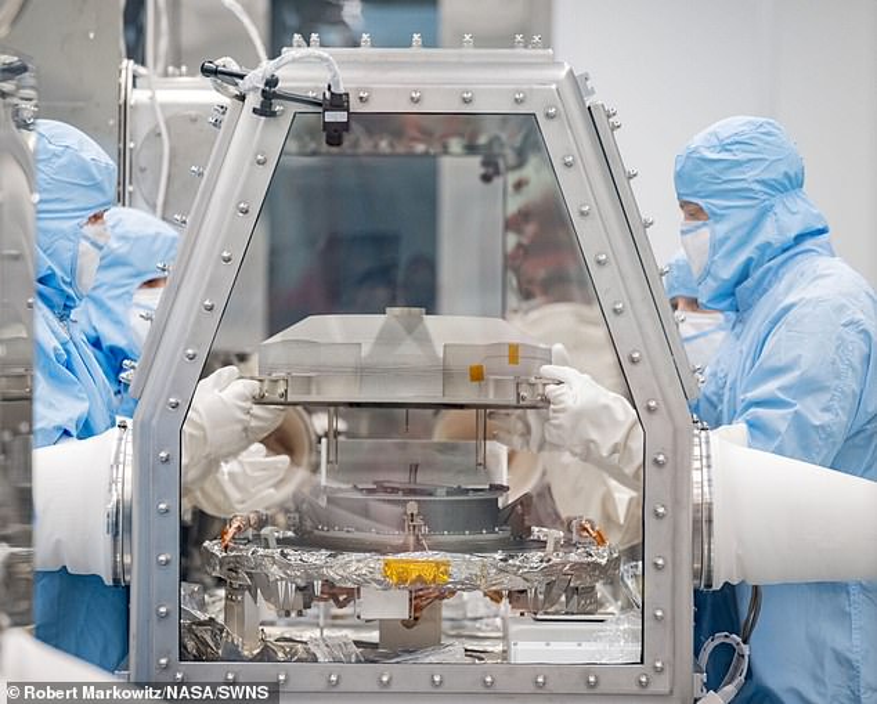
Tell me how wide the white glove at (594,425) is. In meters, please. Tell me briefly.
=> Approximately 0.13 metres.
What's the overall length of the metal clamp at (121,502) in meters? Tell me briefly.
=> Best guess, 0.26 metres.
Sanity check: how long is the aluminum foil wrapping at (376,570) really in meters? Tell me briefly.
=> close to 0.67 metres
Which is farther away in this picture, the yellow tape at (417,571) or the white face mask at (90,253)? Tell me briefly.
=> The white face mask is deeper.
